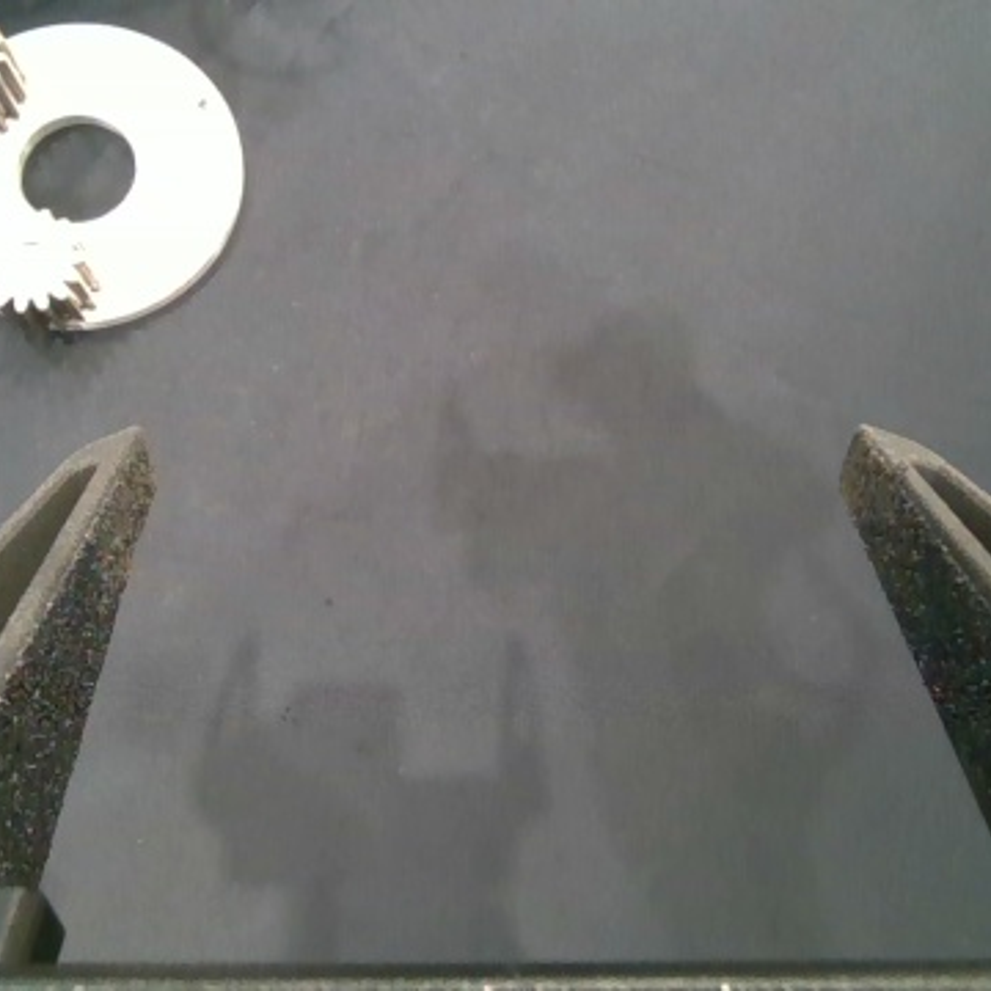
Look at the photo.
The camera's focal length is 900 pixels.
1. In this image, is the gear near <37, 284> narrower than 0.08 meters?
yes
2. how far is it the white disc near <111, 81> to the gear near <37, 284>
approximately 0.100 meters
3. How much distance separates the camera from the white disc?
approximately 0.382 meters
